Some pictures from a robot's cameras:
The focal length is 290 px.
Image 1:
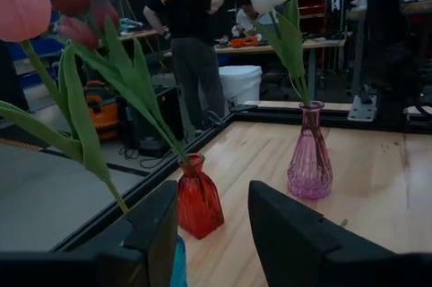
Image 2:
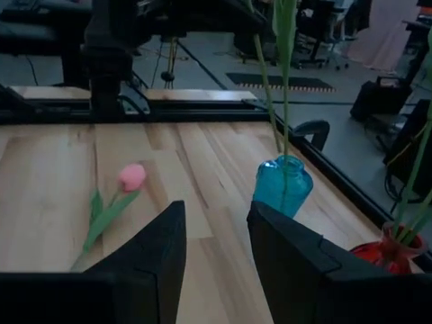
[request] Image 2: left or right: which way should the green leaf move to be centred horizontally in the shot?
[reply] right
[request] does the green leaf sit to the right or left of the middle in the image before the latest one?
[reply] left
